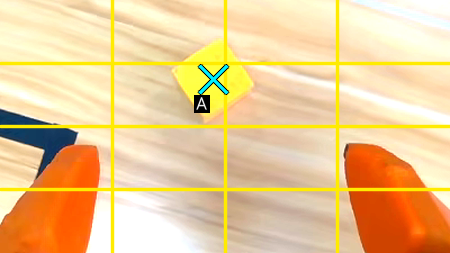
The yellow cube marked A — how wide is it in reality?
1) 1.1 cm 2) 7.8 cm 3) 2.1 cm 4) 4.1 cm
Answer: 4
